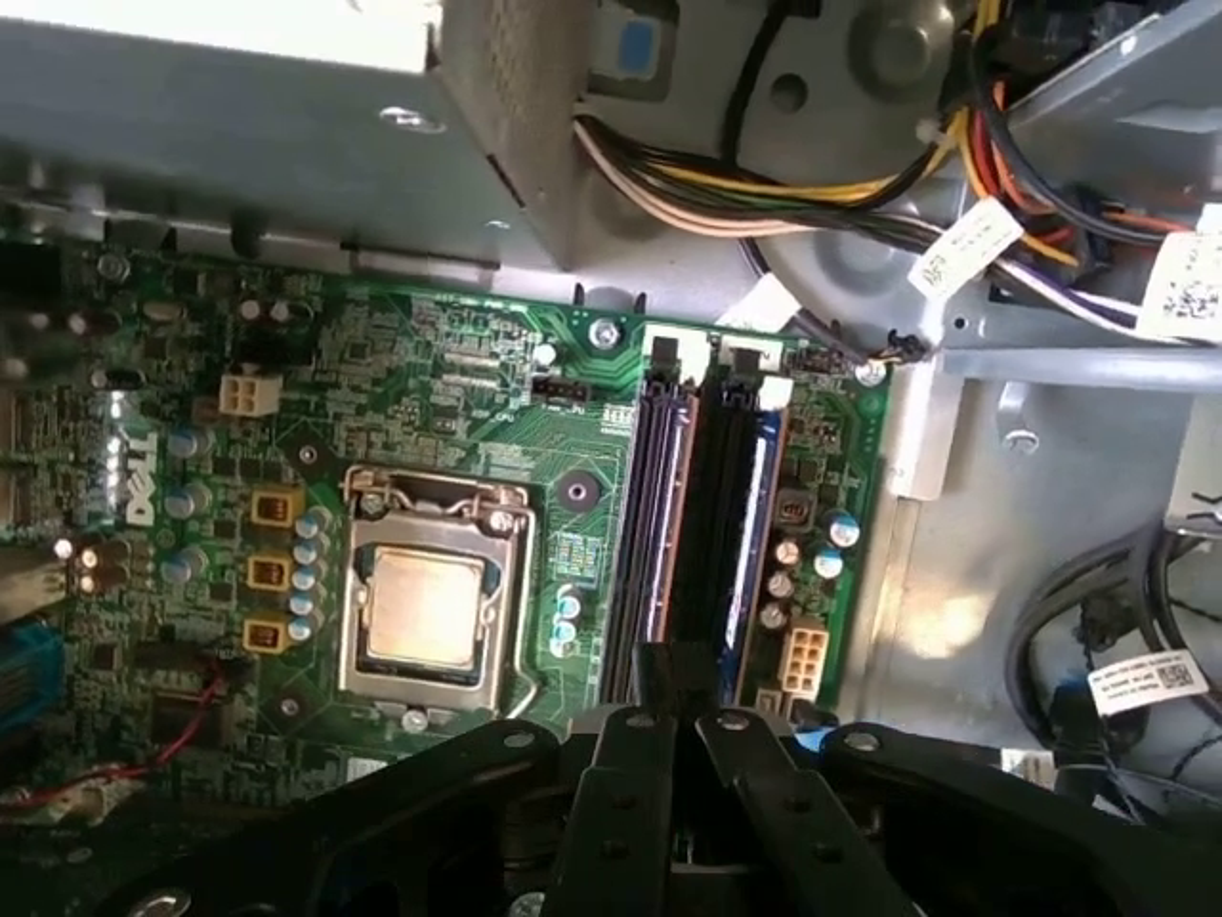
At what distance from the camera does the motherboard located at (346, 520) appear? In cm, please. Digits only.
20.8

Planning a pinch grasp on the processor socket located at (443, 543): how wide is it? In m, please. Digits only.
0.050

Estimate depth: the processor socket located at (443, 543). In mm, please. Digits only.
206

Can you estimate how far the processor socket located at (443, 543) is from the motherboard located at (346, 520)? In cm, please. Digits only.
2.8

